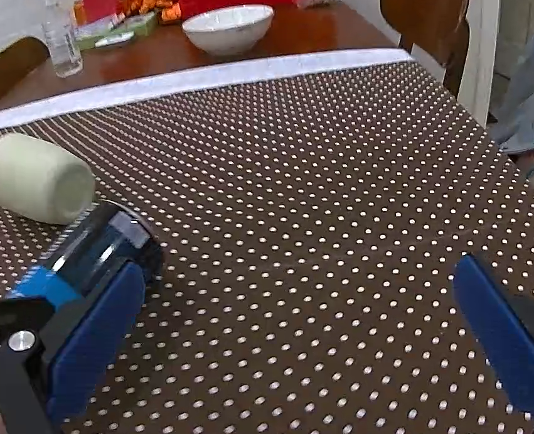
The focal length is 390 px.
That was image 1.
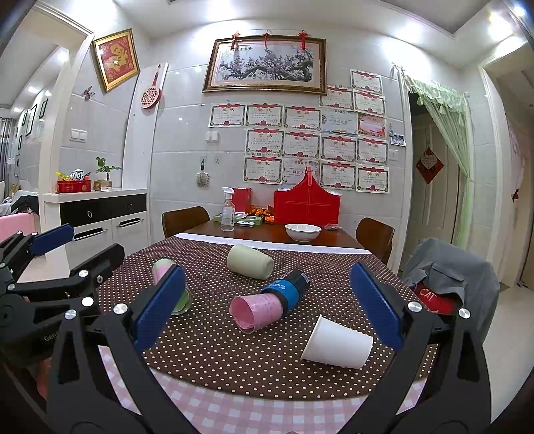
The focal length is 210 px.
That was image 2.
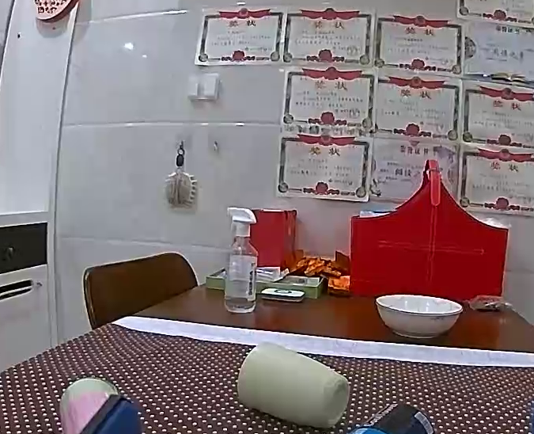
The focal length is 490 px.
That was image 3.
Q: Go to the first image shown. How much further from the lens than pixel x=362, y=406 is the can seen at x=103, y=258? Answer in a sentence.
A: Along the optical axis, the can seen at x=103, y=258 is offset behind pixel x=362, y=406 by 3.2cm.
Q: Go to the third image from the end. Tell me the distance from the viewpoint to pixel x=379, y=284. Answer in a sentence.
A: From where the picture was taken, pixel x=379, y=284 is about 24.4cm away.
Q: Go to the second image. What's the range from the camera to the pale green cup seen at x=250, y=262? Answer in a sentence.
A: Along the camera's viewing axis, the pale green cup seen at x=250, y=262 is 49.8cm out.
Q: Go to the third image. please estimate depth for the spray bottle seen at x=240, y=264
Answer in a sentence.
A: The spray bottle seen at x=240, y=264 sits 103.2cm from the camera.
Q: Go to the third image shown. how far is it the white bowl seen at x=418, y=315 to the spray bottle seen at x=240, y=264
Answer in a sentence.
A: Measured point to point, the white bowl seen at x=418, y=315 and the spray bottle seen at x=240, y=264 are 38.9cm apart.
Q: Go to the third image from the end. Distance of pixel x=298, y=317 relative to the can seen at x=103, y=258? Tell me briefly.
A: Straight-line distance, the can seen at x=103, y=258 to pixel x=298, y=317: 12.3cm.
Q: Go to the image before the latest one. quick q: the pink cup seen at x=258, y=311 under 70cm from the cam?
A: yes
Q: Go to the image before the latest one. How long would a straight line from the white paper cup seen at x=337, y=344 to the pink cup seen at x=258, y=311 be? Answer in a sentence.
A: A straight line from the white paper cup seen at x=337, y=344 to the pink cup seen at x=258, y=311 would be 13.6cm long.
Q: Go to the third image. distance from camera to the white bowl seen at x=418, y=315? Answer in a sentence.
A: In camera coordinates, the white bowl seen at x=418, y=315 has a depth of 83.6cm.
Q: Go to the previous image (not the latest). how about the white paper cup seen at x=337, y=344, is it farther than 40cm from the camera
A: no
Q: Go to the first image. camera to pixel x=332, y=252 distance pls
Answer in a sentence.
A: The picture puts pixel x=332, y=252 at a depth of 27.3cm.
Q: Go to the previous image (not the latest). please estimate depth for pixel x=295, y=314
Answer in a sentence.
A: The camera sees pixel x=295, y=314 at a depth of 36.4cm.
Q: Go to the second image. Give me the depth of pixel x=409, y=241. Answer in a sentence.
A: The camera sees pixel x=409, y=241 at a depth of 215.4cm.
